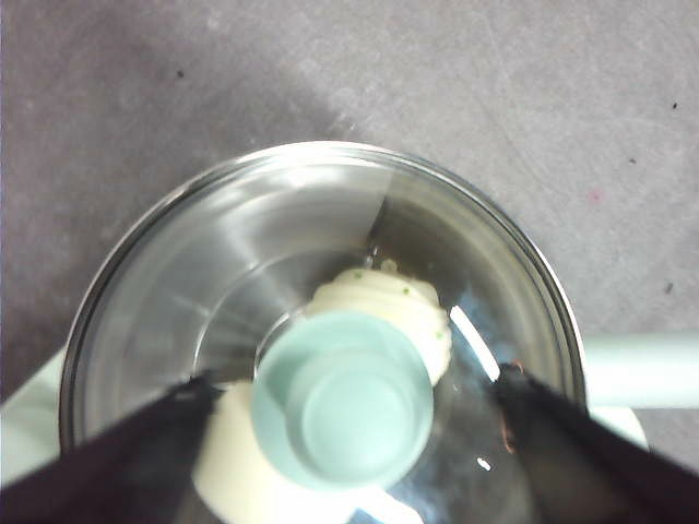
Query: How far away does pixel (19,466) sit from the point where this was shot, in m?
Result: It's about 0.185 meters away.
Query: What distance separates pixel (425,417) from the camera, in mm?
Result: Looks like 124 millimeters.
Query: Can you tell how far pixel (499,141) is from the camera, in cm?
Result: The camera is 32.1 centimeters from pixel (499,141).
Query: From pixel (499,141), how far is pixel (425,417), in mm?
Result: ~241 millimeters
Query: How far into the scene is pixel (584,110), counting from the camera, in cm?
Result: Its depth is about 33.1 centimeters.
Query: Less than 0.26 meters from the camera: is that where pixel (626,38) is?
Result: No.
